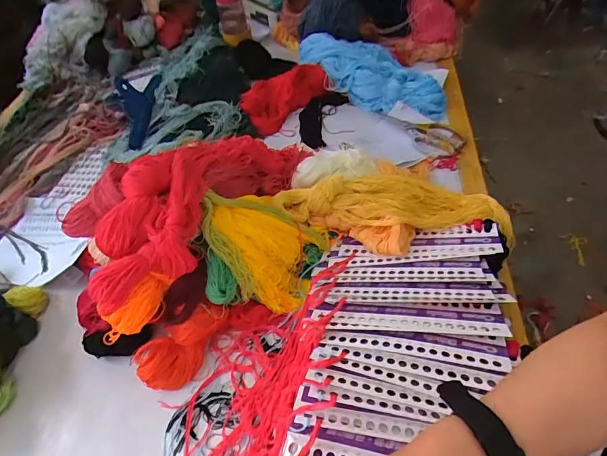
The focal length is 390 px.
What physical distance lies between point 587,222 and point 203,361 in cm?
169.1

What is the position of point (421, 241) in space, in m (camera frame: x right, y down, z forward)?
(0.192, 0.023, 0.643)

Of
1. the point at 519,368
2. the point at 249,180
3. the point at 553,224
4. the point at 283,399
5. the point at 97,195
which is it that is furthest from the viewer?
the point at 553,224

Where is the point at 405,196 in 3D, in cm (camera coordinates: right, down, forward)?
(17.4, -5.4, 67.6)

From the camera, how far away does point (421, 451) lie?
0.27m

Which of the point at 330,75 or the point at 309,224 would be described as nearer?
the point at 309,224

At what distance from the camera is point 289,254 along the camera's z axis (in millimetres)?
637

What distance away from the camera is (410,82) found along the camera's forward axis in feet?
3.26

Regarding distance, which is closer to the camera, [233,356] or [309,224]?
[233,356]

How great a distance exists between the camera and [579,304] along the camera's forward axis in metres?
1.33

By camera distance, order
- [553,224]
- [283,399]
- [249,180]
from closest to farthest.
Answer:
[283,399], [249,180], [553,224]

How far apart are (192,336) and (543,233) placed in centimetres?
152.4

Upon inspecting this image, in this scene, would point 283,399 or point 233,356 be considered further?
point 233,356

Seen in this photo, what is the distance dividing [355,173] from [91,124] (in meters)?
0.69

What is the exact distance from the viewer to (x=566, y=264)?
4.472 ft

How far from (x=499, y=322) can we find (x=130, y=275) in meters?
0.48

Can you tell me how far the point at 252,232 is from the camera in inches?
23.91

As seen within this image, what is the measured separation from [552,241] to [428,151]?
1.04 m

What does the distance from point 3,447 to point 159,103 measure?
74.8 centimetres

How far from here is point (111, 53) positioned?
3.824 feet

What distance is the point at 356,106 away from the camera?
1003mm

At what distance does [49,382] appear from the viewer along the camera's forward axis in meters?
0.59

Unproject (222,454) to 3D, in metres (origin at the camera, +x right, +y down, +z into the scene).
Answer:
(-0.104, 0.289, 0.502)
